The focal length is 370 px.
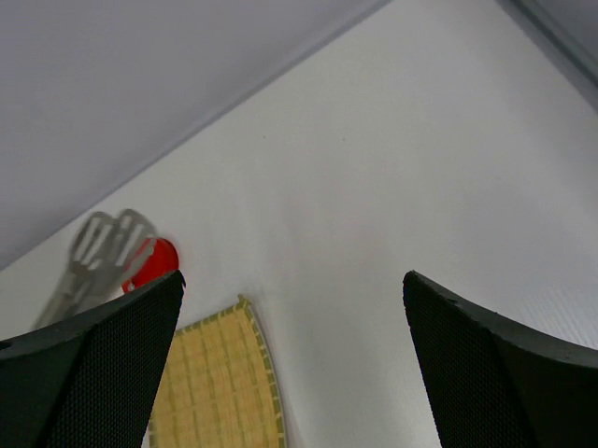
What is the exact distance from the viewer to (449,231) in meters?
0.400

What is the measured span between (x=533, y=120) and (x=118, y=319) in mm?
445

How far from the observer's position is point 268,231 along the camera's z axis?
1.667 ft

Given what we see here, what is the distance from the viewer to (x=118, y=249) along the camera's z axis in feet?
2.117

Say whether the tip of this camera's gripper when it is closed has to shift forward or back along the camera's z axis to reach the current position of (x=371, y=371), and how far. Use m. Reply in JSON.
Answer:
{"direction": "forward", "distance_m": 0.247}

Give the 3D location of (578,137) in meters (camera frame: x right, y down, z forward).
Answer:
(0.285, -0.091, 0.369)

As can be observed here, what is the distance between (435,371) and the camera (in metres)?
0.114

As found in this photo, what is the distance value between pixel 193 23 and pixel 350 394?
50.4cm

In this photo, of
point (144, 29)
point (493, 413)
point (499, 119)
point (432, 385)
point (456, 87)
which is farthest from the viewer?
point (144, 29)

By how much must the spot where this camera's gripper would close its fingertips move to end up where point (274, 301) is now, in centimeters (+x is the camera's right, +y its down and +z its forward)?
(-2.8, 7.5, 32.5)

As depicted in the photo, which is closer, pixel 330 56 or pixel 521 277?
pixel 521 277

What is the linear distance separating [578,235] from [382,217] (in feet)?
0.632

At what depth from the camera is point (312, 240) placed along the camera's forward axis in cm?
47.3

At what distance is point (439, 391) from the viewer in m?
0.111

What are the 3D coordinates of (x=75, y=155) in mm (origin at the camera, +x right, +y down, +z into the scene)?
(-377, -121, 612)

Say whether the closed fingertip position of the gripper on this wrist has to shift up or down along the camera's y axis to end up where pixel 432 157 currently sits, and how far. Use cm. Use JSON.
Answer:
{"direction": "up", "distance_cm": 10.3}

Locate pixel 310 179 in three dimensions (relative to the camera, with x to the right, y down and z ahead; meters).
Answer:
(0.016, -0.065, 0.501)

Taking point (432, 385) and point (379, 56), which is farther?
point (379, 56)

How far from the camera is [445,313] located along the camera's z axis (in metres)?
0.106

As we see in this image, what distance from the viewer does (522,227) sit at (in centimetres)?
36.9

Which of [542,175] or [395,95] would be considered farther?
[395,95]

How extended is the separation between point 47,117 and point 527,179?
641 millimetres

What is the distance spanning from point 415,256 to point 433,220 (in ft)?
0.147

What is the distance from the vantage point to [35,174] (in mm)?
621

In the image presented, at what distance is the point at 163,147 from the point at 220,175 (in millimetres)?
155

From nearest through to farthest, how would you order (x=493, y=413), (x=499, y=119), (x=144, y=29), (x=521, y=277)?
(x=493, y=413) → (x=521, y=277) → (x=499, y=119) → (x=144, y=29)

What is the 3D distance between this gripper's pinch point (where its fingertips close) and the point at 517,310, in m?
0.301
